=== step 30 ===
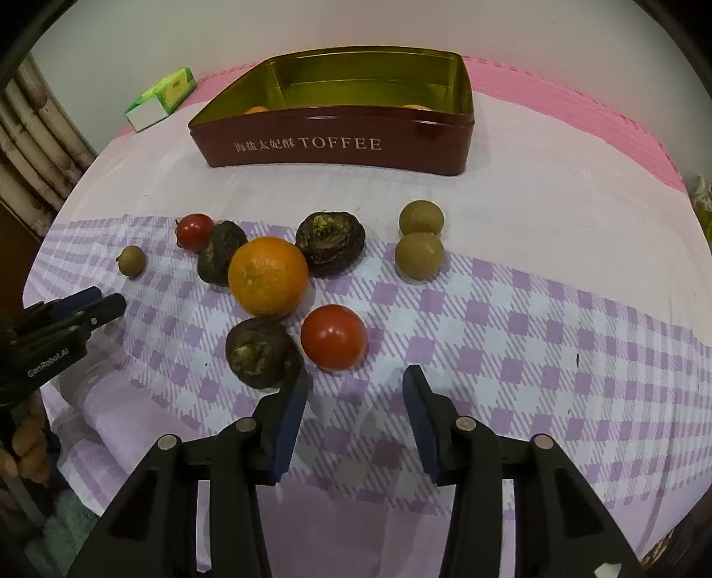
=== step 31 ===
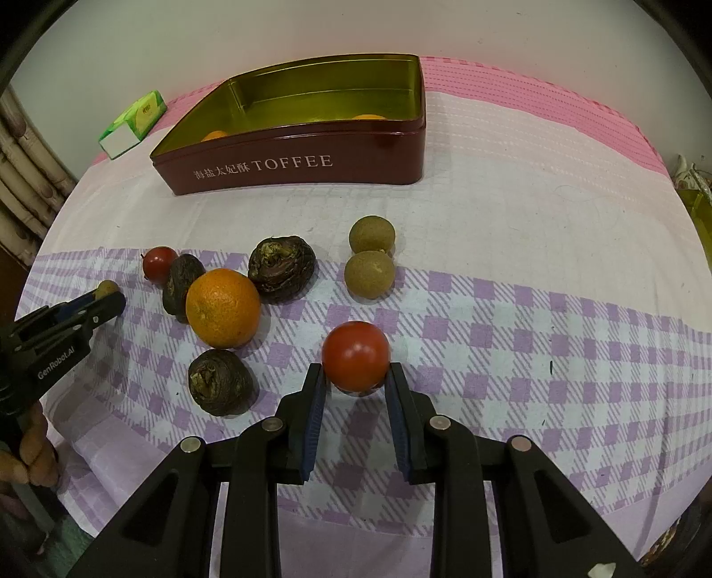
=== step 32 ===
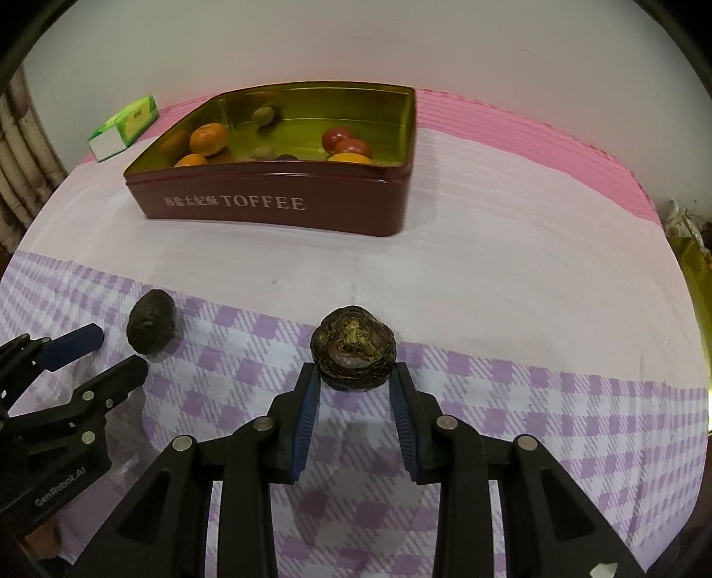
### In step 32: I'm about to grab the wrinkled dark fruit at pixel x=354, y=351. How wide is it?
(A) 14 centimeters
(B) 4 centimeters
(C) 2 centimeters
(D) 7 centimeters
(B) 4 centimeters

